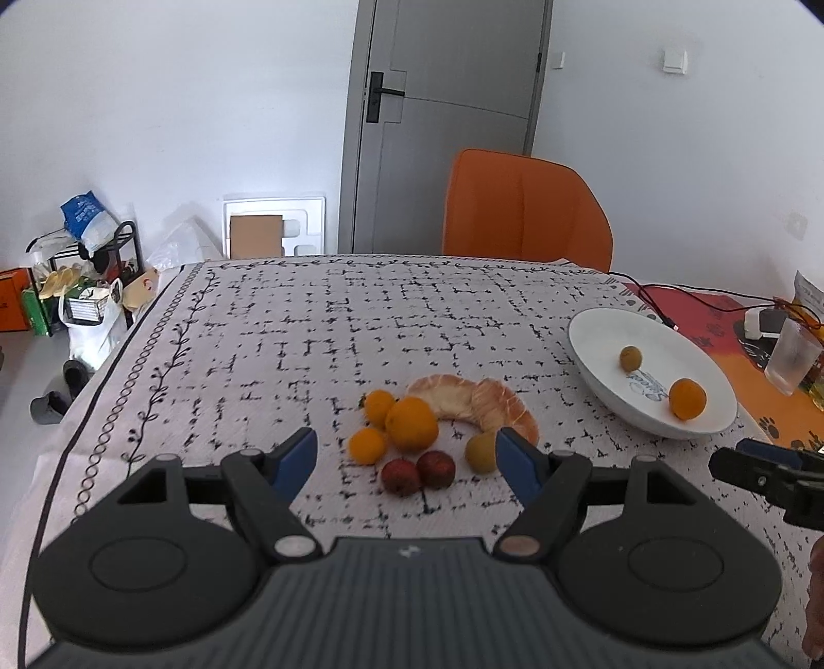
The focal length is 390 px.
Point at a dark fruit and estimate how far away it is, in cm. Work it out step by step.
Position in the image: (436, 468)
Endpoints: (417, 469), (455, 469)
Size in pixels = 455 − 417 = 38 px
Real size ≈ 2.3 cm
Depth = focal length × real size ÷ size in pixels = 390 × 2.3 ÷ 38 = 23.6 cm
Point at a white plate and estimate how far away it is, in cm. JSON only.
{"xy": [599, 333], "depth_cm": 36.7}
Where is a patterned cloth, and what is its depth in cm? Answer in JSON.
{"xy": [244, 354], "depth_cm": 30.6}
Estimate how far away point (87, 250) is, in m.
1.176
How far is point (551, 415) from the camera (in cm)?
28.6
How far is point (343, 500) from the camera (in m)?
0.207
